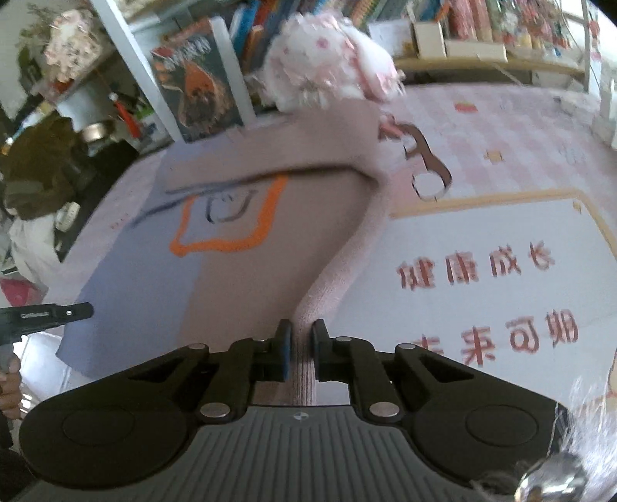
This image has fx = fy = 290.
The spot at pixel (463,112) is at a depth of 32.2 cm.
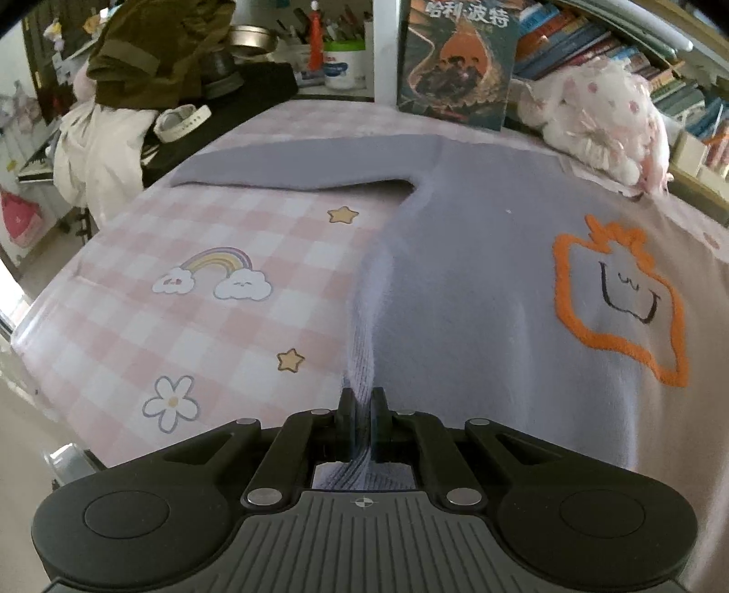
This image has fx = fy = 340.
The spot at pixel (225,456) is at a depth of 7.0 cm.
